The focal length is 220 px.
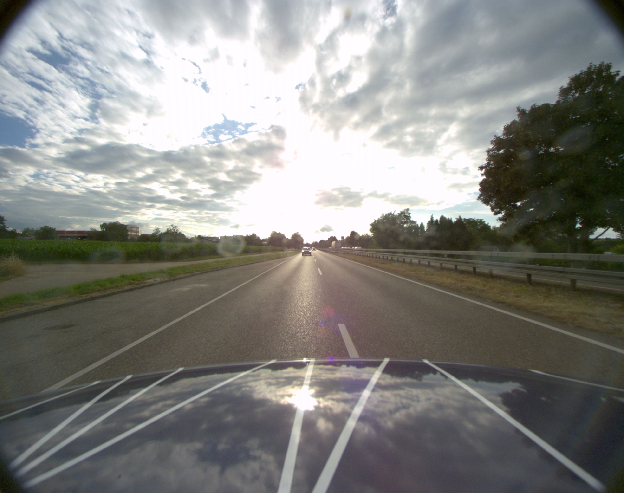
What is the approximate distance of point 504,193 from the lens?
18163mm

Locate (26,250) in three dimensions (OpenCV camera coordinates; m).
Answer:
(-21.67, 0.12, 16.55)

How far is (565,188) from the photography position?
1415 centimetres

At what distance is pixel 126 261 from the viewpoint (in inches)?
736

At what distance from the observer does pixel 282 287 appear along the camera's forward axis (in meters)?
9.29

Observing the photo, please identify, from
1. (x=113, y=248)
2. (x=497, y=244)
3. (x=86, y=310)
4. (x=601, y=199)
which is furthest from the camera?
(x=497, y=244)

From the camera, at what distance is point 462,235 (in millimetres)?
39177

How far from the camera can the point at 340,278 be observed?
36.3ft

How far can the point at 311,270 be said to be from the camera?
51.4 feet

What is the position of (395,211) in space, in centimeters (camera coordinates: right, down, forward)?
(1995, -901, 5307)

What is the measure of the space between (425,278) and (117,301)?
11893mm

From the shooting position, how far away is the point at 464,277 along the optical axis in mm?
10063

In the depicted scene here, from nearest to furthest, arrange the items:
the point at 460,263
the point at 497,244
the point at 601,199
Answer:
the point at 460,263 → the point at 601,199 → the point at 497,244

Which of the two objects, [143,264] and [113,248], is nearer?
[143,264]

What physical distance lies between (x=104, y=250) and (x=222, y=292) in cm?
1703

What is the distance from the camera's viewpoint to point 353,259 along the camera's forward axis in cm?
2446

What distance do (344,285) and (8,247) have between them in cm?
2646

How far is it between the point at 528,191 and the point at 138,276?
97.4ft

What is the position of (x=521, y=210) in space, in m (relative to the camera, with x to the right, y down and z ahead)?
(18.94, -3.48, 19.94)

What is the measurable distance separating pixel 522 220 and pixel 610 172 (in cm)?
741

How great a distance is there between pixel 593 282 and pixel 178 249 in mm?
26613

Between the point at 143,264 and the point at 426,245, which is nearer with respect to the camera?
the point at 143,264
